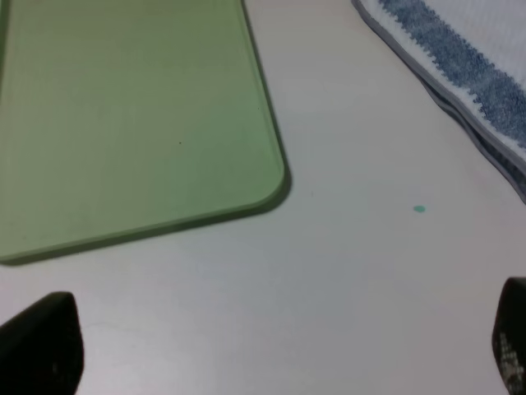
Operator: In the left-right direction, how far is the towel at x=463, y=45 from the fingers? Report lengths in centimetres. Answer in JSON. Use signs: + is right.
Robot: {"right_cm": 18.5}
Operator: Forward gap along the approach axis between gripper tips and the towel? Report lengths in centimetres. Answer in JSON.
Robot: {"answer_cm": 39.6}
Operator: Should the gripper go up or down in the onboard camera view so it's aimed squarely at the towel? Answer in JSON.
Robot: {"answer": "up"}
